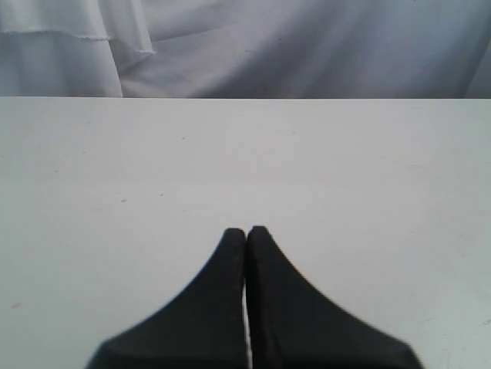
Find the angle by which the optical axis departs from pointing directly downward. About 54°.
